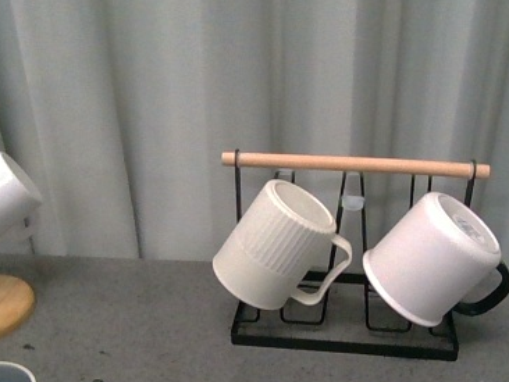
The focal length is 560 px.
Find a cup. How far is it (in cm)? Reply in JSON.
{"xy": [284, 232], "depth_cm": 47.4}
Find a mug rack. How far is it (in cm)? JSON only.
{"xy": [352, 320], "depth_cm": 59.2}
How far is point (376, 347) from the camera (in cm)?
54.5
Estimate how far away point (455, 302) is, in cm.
48.7
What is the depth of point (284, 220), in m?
0.47
